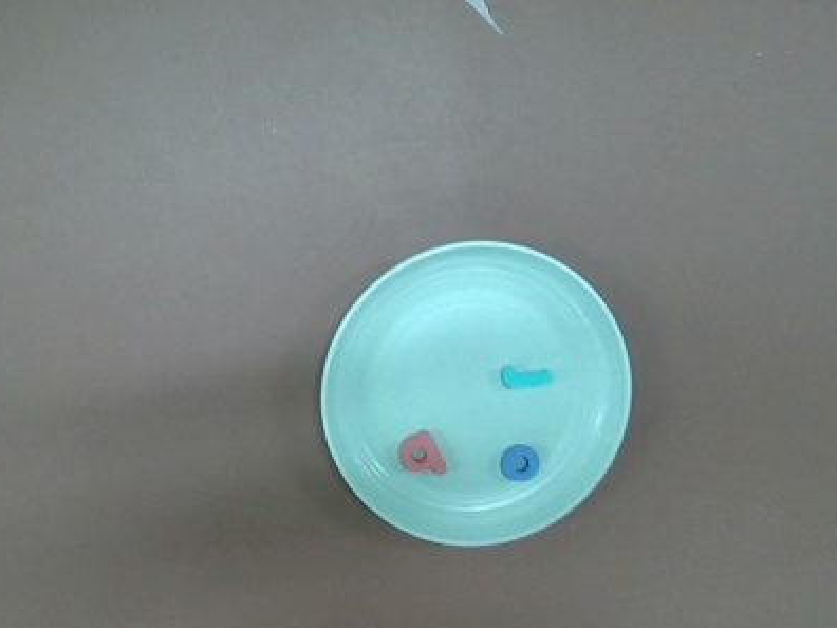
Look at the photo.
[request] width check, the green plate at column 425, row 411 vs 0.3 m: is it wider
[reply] No.
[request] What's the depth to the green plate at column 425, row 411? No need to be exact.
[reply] 0.54 m, roughly.
